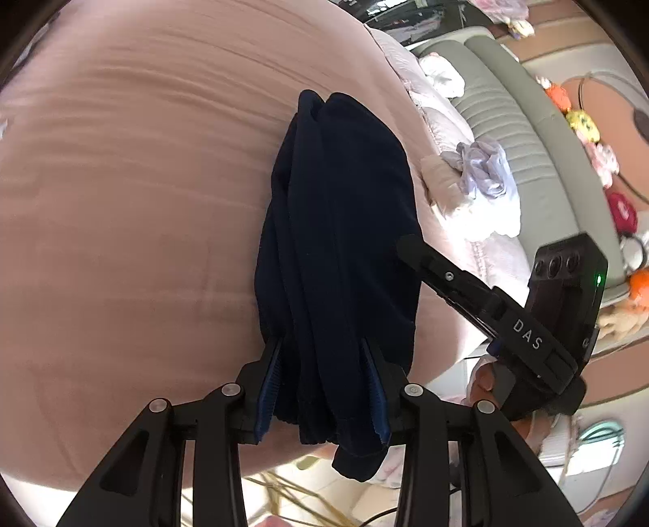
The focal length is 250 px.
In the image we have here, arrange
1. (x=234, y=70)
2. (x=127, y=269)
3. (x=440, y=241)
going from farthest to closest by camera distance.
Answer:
(x=440, y=241) > (x=234, y=70) > (x=127, y=269)

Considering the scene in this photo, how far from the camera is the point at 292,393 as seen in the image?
11.7 cm

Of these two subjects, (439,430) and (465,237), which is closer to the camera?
(439,430)

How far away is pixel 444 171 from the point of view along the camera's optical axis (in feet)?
1.05

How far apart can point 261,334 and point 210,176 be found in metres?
0.10

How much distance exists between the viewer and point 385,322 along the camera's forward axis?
147 millimetres

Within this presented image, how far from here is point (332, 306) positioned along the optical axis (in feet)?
0.37

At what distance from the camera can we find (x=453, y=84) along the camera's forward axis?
0.66m

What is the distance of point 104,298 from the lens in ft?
0.29

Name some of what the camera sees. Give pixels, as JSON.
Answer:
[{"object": "padded grey-green headboard", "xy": [515, 122]}]

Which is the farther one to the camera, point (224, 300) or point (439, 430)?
point (224, 300)

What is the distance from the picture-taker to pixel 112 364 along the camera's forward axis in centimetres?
8.4

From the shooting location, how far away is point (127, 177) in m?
0.10

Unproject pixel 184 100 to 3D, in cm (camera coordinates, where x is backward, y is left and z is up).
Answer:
(-12.8, 9.7, 12.5)

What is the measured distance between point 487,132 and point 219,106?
97.8 centimetres

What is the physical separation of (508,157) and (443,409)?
0.98m

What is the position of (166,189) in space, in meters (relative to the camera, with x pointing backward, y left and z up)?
(-0.117, 0.086, 0.048)

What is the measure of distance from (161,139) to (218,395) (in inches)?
5.76
